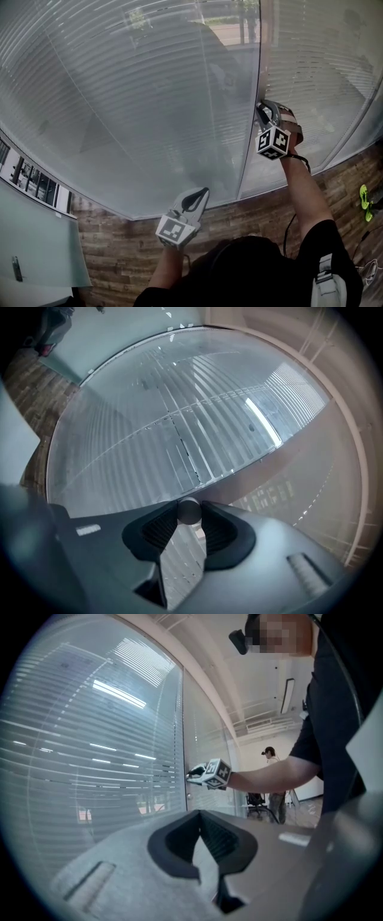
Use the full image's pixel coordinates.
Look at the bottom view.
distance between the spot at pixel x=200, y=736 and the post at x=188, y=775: 15 inches
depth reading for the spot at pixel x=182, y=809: 15 inches
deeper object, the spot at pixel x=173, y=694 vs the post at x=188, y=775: the spot at pixel x=173, y=694
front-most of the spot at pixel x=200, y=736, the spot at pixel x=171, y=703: the spot at pixel x=171, y=703
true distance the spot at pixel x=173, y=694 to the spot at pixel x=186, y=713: 6 inches
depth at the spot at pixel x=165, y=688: 18 inches
